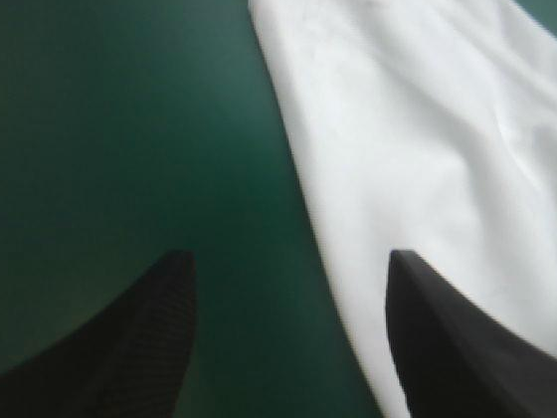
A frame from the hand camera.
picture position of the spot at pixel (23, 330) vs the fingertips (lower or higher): lower
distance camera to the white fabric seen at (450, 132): 20.4 centimeters
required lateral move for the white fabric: right
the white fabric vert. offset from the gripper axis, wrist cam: up: 0.9 centimeters
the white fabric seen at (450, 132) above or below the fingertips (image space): above
